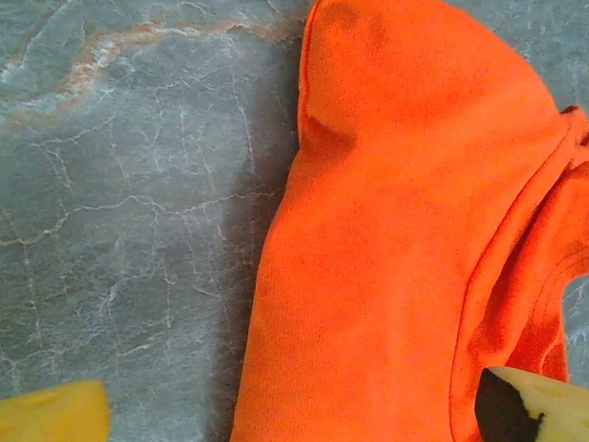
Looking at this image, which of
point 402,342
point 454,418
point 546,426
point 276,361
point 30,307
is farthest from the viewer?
point 454,418

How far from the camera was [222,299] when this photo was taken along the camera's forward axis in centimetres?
14.1

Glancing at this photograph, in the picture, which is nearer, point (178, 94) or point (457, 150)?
point (178, 94)

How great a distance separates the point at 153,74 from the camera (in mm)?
123

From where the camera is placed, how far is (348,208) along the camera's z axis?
0.14 metres

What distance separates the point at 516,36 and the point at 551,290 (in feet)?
0.42

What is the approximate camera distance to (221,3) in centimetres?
13.2

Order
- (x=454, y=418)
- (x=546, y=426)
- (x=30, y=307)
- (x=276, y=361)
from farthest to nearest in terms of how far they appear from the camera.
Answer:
(x=454, y=418) > (x=276, y=361) > (x=30, y=307) > (x=546, y=426)

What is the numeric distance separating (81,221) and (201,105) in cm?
5.0

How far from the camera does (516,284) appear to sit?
203 millimetres

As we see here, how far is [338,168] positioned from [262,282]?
43 mm

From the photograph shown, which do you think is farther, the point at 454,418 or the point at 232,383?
the point at 454,418

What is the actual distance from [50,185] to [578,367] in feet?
1.06

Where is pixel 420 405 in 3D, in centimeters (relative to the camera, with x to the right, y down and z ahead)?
(5.1, 7.5, 17.0)

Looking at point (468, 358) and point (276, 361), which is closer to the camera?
point (276, 361)

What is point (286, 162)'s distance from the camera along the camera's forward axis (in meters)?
0.15

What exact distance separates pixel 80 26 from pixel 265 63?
0.06 meters

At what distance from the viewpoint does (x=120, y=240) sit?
123mm

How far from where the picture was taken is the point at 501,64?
169mm

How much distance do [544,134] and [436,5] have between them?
87mm

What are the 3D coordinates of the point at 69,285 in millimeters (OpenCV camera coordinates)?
(-63, 18, 117)

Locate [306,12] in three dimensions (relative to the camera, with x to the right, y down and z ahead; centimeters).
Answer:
(0.4, -7.2, 14.8)

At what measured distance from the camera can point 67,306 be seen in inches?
4.60
